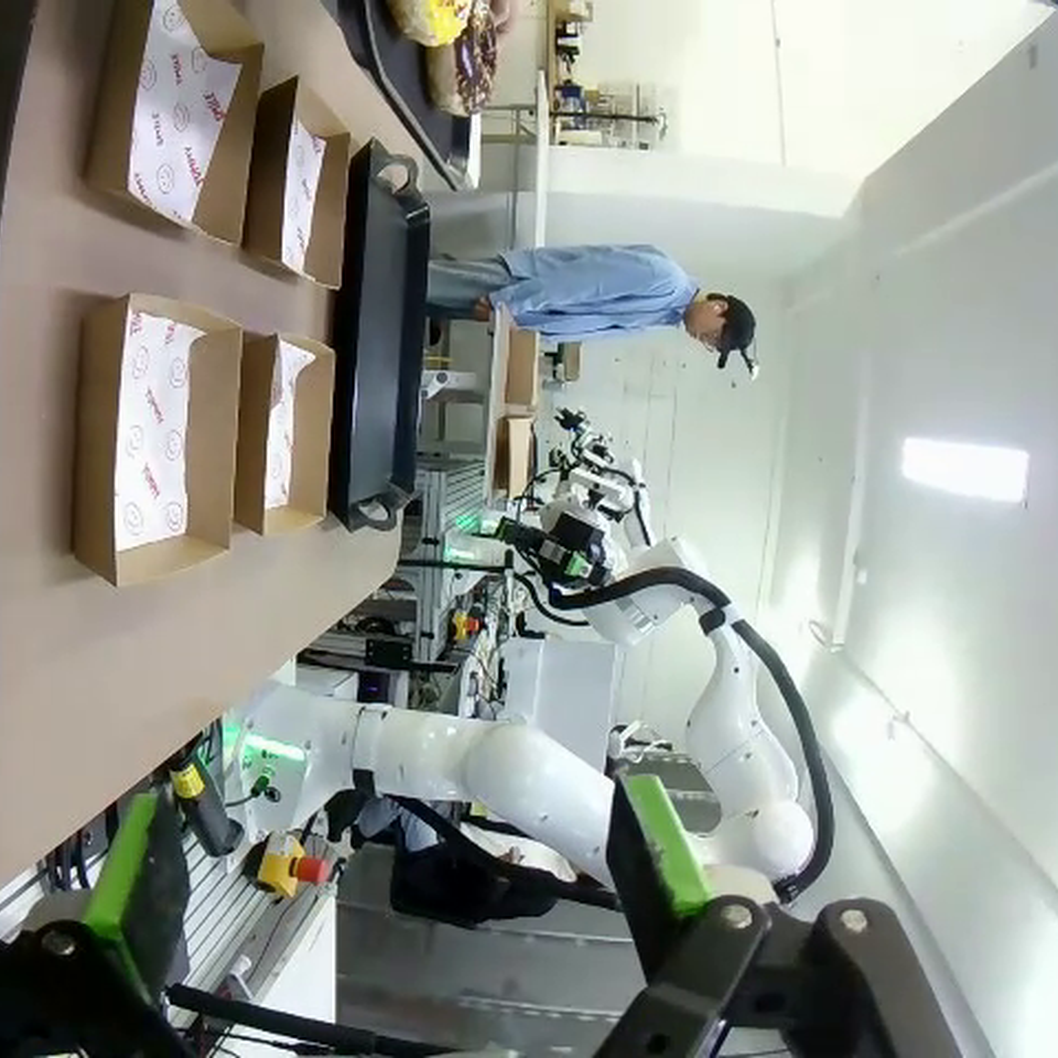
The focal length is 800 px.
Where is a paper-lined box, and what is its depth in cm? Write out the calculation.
Pixel: (159, 362)
Opposite edges: (148, 578), (163, 298)
Size in the image = sqrt((163 - 148)^2 + (578 - 298)^2) = 280 px
Actual size ≈ 15.5 cm
Depth = focal length * actual size / size in the image = 800 * 15.5 / 280 = 44.3 cm
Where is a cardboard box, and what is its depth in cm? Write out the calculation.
Pixel: (212, 386)
Opposite edges: (148, 578), (163, 298)
Size in the image = sqrt((163 - 148)^2 + (578 - 298)^2) = 280 px
Actual size ≈ 15.5 cm
Depth = focal length * actual size / size in the image = 800 * 15.5 / 280 = 44.3 cm
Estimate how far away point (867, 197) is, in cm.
346.0
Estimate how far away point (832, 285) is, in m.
4.065
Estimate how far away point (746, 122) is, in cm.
399.1
